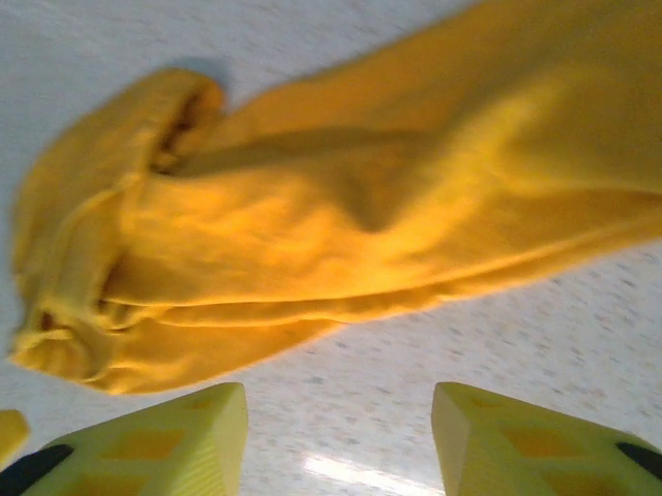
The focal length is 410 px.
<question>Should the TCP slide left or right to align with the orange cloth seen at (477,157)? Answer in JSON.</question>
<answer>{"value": "right"}</answer>
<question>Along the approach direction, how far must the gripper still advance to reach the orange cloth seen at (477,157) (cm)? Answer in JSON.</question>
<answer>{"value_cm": 10.3}</answer>
